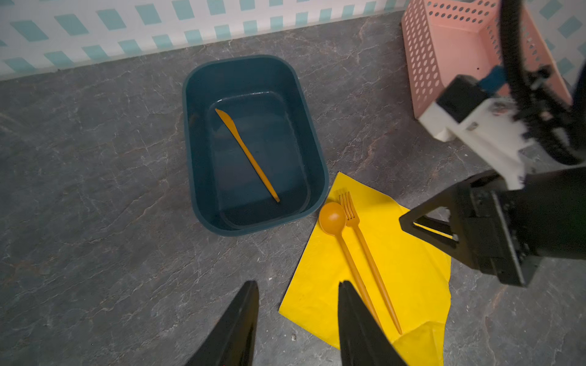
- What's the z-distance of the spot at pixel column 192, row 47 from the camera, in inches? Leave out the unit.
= 15.7
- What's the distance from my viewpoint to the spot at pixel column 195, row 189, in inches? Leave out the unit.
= 9.2
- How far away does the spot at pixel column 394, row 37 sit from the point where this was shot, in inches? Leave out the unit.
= 17.9
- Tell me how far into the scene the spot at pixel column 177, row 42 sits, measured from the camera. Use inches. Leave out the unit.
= 16.7
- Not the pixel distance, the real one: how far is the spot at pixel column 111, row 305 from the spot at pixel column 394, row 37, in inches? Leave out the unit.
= 25.7
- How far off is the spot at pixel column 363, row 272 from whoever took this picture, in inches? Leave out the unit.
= 11.0
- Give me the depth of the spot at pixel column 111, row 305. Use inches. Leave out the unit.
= 9.7
